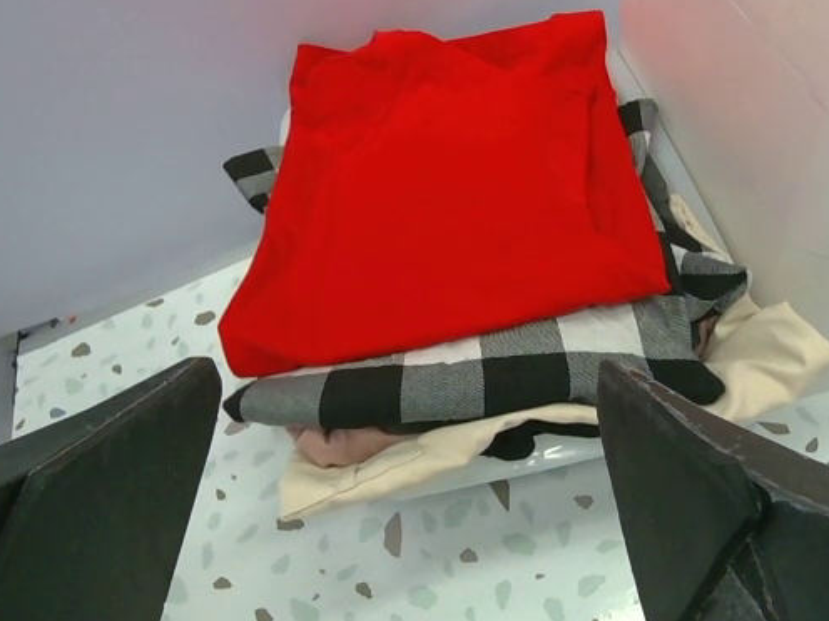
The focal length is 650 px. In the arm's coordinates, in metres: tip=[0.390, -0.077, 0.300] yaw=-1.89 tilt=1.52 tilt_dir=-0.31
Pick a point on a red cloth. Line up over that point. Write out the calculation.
Red cloth: pixel (458, 196)
Where the gripper would land: (543, 619)
Gap right in the image ≈ -0.017 m
Gap up in the image ≈ 0.220 m
Image right, in the arm's axes = (cos(yaw), sin(yaw)) = (cos(-1.89), sin(-1.89)) = (-0.314, -0.949)
Image up, in the arm's axes = (-sin(yaw), cos(yaw)) = (0.949, -0.314)
Move = gap right × image right + gap up × image up = -0.017 × (-0.314, -0.949) + 0.220 × (0.949, -0.314) = (0.214, -0.053) m
Goal = tip + move = (0.390, -0.077) + (0.214, -0.053) = (0.604, -0.130) m
Distance to move = √(0.214² + (-0.053)²) = 0.220 m
Lined up before moving (within 0.02 m)? 0.220 ≥ 0.02, so no
